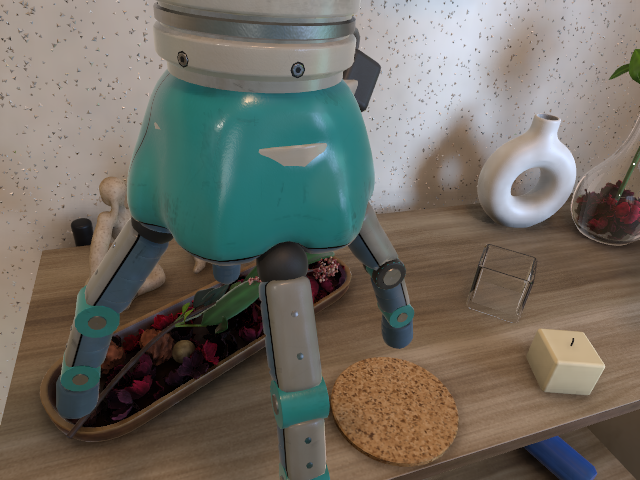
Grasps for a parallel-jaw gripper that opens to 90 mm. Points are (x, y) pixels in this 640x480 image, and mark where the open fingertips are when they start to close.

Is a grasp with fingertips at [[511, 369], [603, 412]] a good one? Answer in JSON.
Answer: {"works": false, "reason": "slips"}

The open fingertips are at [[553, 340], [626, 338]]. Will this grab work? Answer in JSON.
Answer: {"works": false, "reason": "slips"}

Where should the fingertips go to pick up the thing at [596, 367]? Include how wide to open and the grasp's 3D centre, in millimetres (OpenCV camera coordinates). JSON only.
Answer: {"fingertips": [[519, 347], [606, 384]], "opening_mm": 71, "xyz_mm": [210, 109, 406]}

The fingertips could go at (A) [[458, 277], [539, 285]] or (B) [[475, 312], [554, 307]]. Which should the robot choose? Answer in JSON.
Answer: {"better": "A", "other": "slips"}

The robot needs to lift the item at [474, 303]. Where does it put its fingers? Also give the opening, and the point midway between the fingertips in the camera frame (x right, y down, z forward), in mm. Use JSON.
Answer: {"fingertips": [[464, 274], [537, 298]], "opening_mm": 74, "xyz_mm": [187, 48, 486]}

